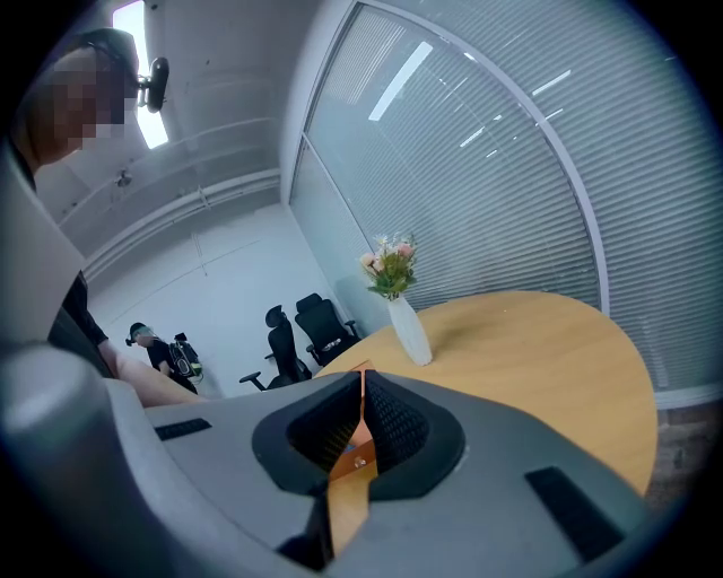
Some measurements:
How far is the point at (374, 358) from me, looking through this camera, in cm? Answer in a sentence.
Relative to the camera, the point at (374, 358) sits at a depth of 64.1 centimeters.
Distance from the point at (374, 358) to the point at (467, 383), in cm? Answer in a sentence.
The distance of the point at (467, 383) from the point at (374, 358) is about 38.6 centimeters.
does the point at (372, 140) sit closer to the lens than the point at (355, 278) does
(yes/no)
yes
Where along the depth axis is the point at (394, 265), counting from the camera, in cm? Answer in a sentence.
The camera sees the point at (394, 265) at a depth of 40.9 centimeters.
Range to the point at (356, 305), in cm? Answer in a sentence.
In camera coordinates, the point at (356, 305) has a depth of 181.6 centimeters.
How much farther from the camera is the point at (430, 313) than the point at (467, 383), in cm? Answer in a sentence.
The point at (430, 313) is farther from the camera than the point at (467, 383) by 48.6 centimeters.
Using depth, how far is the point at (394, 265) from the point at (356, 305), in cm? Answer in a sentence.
The 3D distance between the point at (394, 265) and the point at (356, 305) comes to 143.5 centimeters.
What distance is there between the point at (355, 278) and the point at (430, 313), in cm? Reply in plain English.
Straight-line distance, the point at (355, 278) to the point at (430, 313): 90.0 centimeters.
